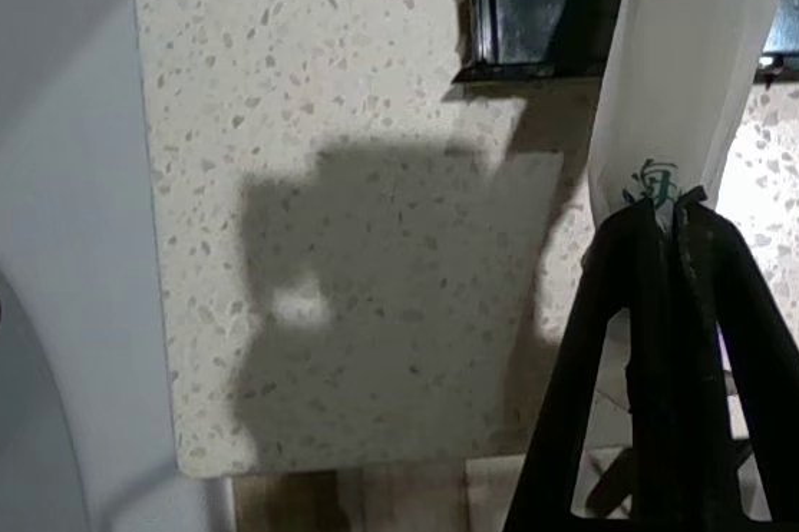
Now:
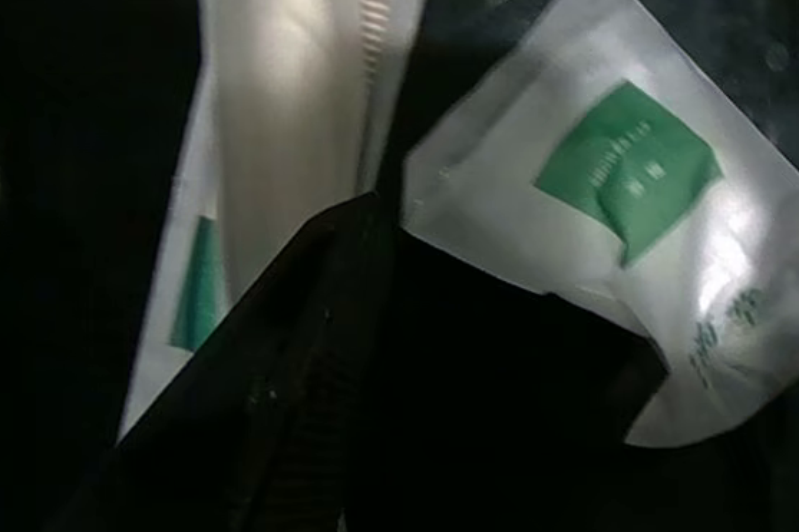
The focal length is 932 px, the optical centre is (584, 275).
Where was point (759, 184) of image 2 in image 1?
out of view
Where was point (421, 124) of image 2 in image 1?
out of view
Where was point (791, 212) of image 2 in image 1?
out of view
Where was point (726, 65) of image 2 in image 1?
out of view
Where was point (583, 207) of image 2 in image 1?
out of view
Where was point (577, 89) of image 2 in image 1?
out of view
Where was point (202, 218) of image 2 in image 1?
out of view
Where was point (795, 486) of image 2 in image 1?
out of view
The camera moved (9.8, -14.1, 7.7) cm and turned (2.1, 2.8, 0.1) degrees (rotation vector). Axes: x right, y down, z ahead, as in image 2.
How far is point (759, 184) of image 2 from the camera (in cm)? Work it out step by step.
In image 1: out of view, so can't triangulate
Depth ≈ 18.3 cm
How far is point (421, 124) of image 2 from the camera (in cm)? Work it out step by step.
In image 1: out of view, so can't triangulate
Depth ≈ 19.6 cm
